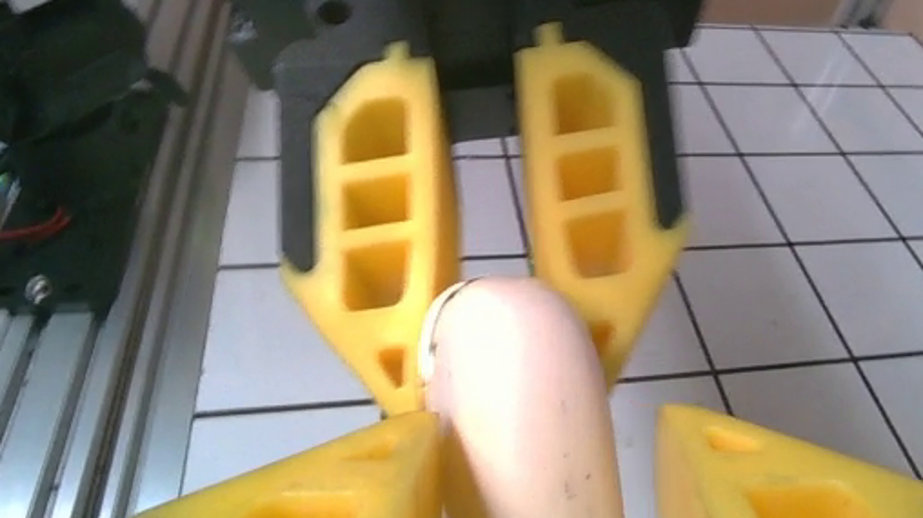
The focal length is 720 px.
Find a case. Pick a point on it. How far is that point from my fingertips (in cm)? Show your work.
Where the fingertips would meet: pixel (549, 446), depth ≈ 9.3 cm
Case: pixel (526, 411), depth ≈ 8.5 cm
Forward = object depth - fingertip depth = 8.5 - 9.3 = -0.8 cm
Right of the fingertips ≈ -0.3 cm
Down from the fingertips ≈ -0.7 cm
Straight-line distance = √(forward² + right² + down²) = √((-0.8)² + (-0.3)² + (-0.7)²) = 1.1 cm
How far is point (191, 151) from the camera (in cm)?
51.6
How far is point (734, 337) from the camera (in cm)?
46.5
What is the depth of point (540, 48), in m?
0.12
